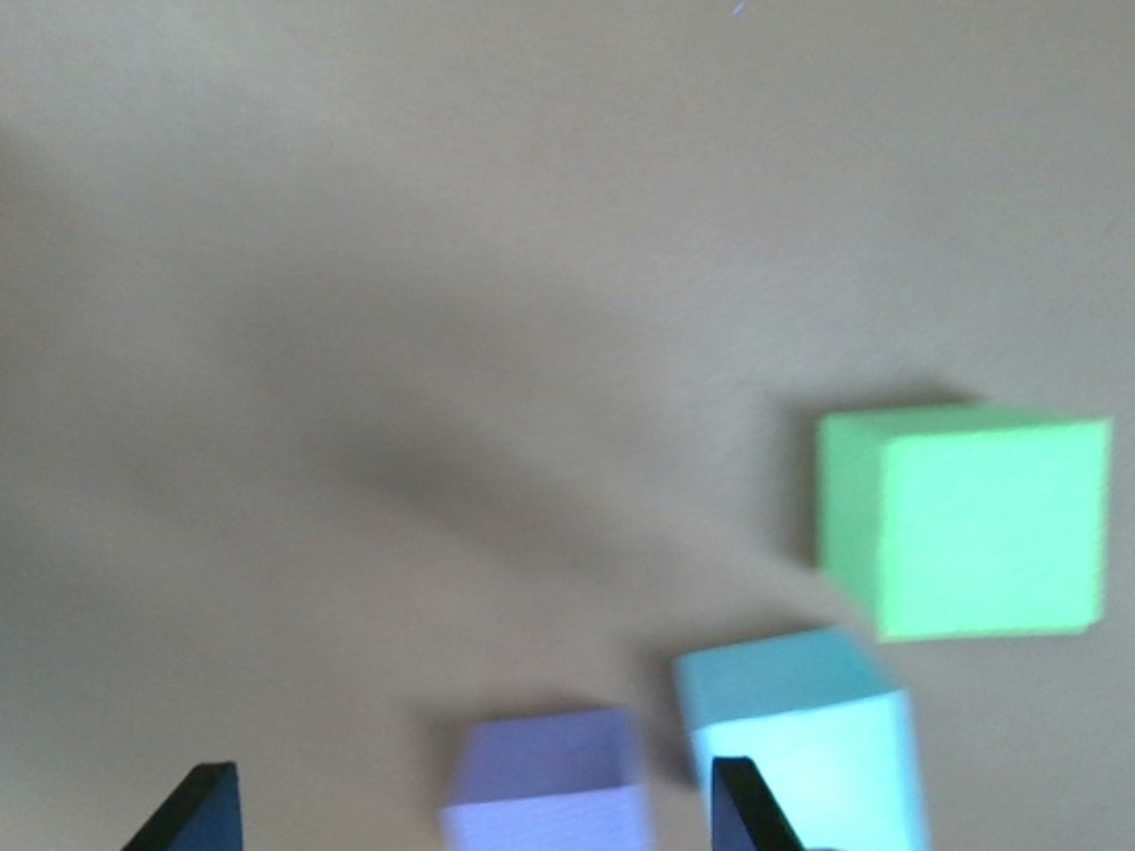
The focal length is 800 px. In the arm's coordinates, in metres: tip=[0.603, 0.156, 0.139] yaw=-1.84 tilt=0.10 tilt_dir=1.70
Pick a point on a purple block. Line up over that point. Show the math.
Purple block: pixel (551, 833)
Where the gripper would land: (532, 583)
Gap right in the picture ≈ 0.010 m
Gap up in the picture ≈ -0.069 m
Picture right, in the arm's axes = (cos(yaw), sin(yaw)) = (cos(-1.84), sin(-1.84)) = (-0.266, -0.964)
Picture up, in the arm's axes = (-sin(yaw), cos(yaw)) = (0.964, -0.266)
Move = gap right × picture right + gap up × picture up = 0.010 × (-0.266, -0.964) + (-0.069) × (0.964, -0.266) = (-0.069, 0.009) m
Goal = tip + move = (0.603, 0.156) + (-0.069, 0.009) = (0.534, 0.165) m
Distance to move = √((-0.069)² + 0.009²) = 0.070 m
Lined up to begin with (within 0.02 m)? 0.070 ≥ 0.02, so no
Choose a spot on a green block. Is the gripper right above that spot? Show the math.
Green block: pixel (964, 520)
Where the gripper would land: (532, 583)
Gap right in the picture ≈ 0.129 m
Gap up in the picture ≈ 0.036 m
Picture right, in the arm's axes = (cos(yaw), sin(yaw)) = (cos(-1.84), sin(-1.84)) = (-0.266, -0.964)
Picture up, in the arm's axes = (-sin(yaw), cos(yaw)) = (0.964, -0.266)
Move = gap right × picture right + gap up × picture up = 0.129 × (-0.266, -0.964) + 0.036 × (0.964, -0.266) = (0.000, -0.134) m
Goal = tip + move = (0.603, 0.156) + (0.000, -0.134) = (0.603, 0.022) m
Distance to move = √(0.000² + (-0.134)²) = 0.134 m
Lined up (within 0.02 m)? 0.134 ≥ 0.02, so no
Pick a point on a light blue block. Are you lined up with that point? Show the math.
Light blue block: pixel (804, 744)
Where the gripper would land: (532, 583)
Gap right in the picture ≈ 0.089 m
Gap up in the picture ≈ -0.037 m
Picture right, in the arm's axes = (cos(yaw), sin(yaw)) = (cos(-1.84), sin(-1.84)) = (-0.266, -0.964)
Picture up, in the arm's axes = (-sin(yaw), cos(yaw)) = (0.964, -0.266)
Move = gap right × picture right + gap up × picture up = 0.089 × (-0.266, -0.964) + (-0.037) × (0.964, -0.266) = (-0.059, -0.076) m
Goal = tip + move = (0.603, 0.156) + (-0.059, -0.076) = (0.544, 0.080) m
Distance to move = √((-0.059)² + (-0.076)²) = 0.096 m
Lined up (within 0.02 m)? 0.096 ≥ 0.02, so no
